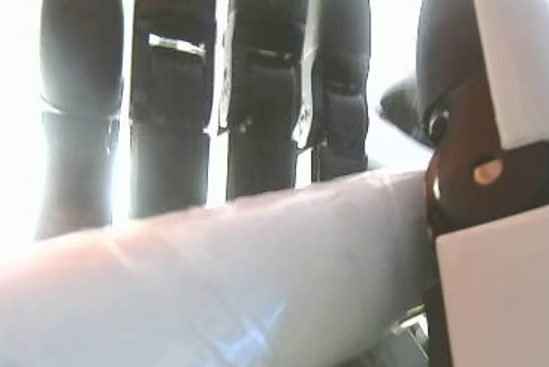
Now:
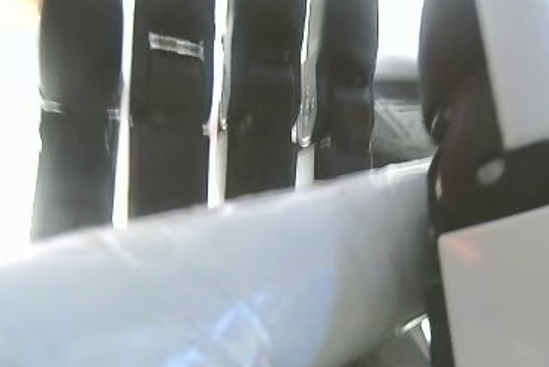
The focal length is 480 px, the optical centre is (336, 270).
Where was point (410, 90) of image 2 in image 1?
hidden
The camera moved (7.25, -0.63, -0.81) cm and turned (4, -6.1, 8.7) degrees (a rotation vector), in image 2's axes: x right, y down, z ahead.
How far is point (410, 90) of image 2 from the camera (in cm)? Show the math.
Match in image 1: hidden, so can't triangulate
Depth by eye ≈ 27.2 cm
